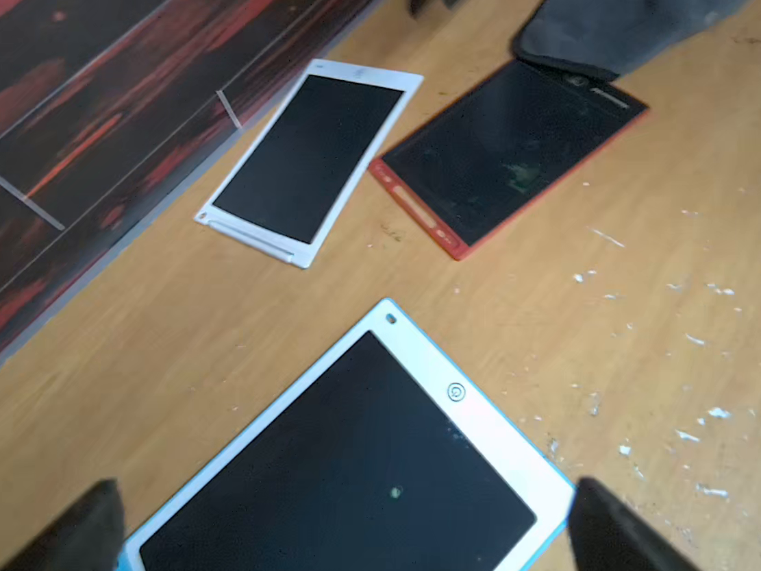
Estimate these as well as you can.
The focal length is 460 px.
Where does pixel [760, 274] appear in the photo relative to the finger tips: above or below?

Above

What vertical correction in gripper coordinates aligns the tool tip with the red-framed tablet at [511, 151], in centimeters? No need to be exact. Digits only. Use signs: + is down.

4

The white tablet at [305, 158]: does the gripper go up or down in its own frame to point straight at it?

down

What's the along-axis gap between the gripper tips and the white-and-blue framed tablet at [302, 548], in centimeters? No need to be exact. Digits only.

13

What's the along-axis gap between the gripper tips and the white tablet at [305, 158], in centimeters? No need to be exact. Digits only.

42

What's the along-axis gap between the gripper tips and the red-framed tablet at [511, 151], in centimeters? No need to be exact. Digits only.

35

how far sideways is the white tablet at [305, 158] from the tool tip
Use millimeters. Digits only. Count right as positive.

-31

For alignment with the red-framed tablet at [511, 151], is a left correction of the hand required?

No

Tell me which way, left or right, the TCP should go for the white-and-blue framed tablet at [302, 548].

left

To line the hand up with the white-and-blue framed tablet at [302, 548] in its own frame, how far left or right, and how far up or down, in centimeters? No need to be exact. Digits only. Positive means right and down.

[-2, 22]

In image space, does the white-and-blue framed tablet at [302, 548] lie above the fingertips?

No

